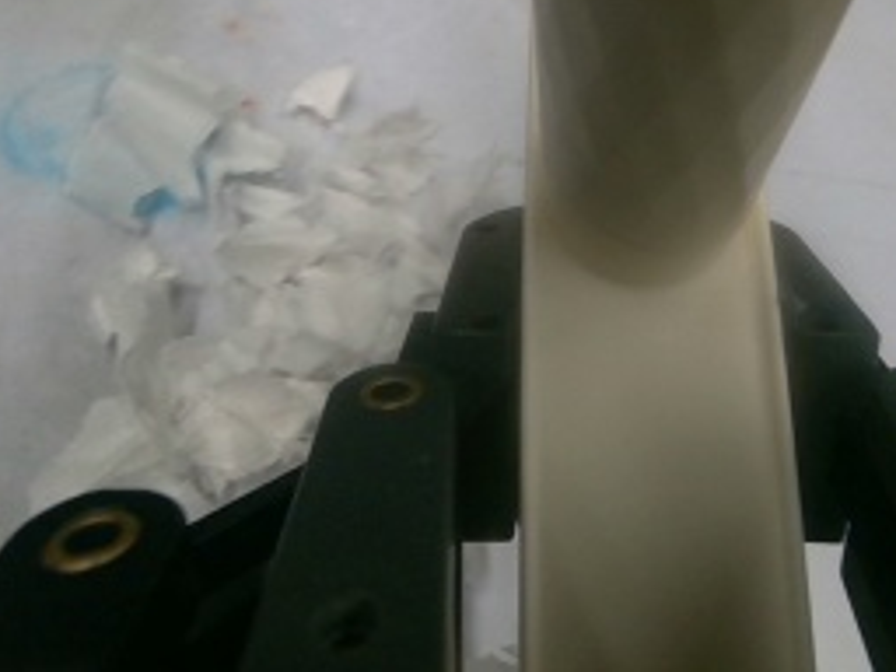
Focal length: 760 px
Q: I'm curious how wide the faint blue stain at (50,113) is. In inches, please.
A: About 0.7 inches.
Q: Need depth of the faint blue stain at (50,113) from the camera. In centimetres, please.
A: About 19.2 centimetres.
